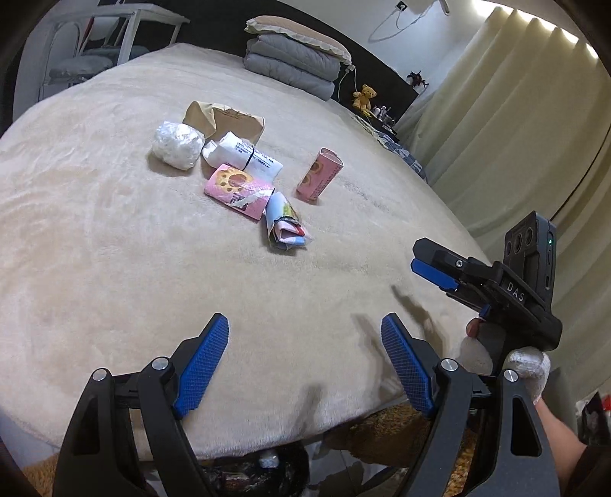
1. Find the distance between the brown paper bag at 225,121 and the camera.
It's 22.4 centimeters away.
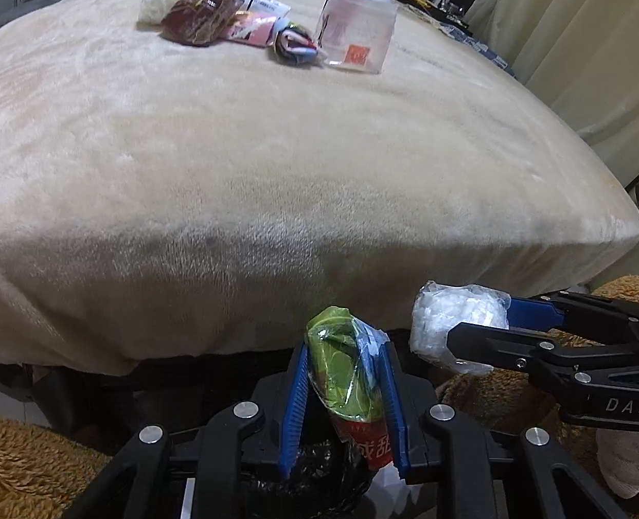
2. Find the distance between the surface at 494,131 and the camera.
It's 28.8 centimeters away.
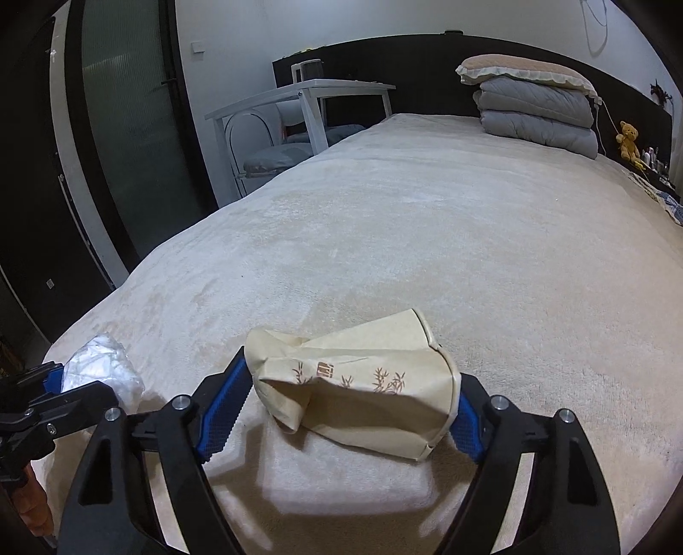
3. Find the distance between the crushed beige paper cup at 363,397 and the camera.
It's 8.8 centimeters away.
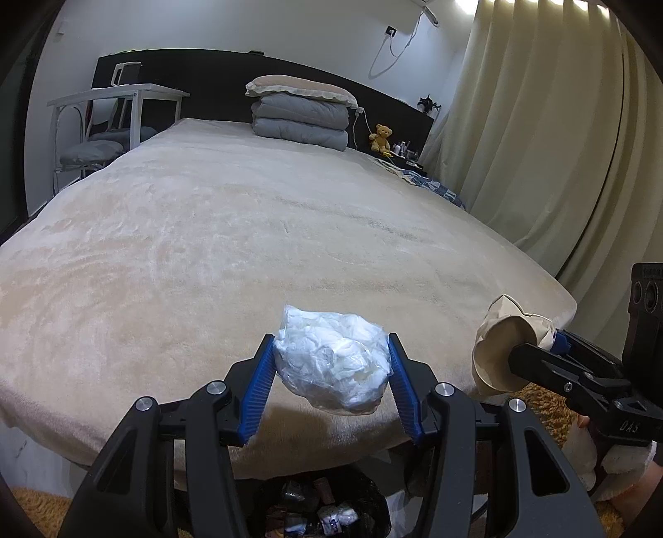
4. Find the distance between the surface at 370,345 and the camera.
It's 10.2 centimeters away.
